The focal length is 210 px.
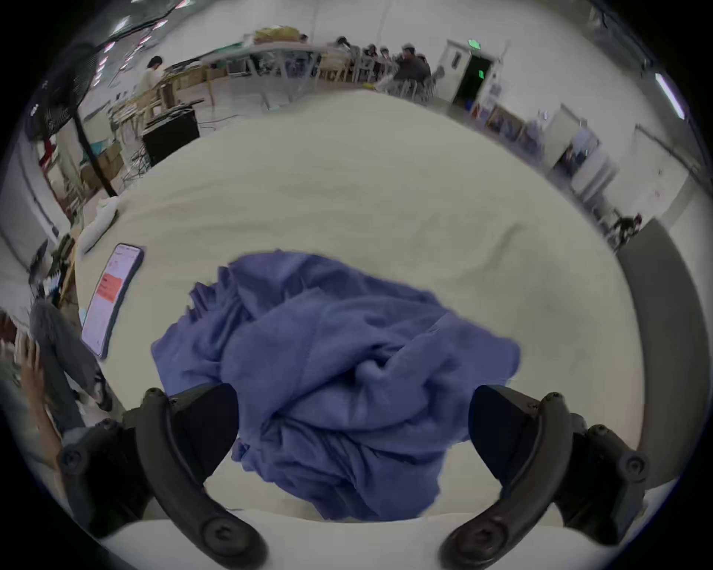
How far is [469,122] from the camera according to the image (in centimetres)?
328.8
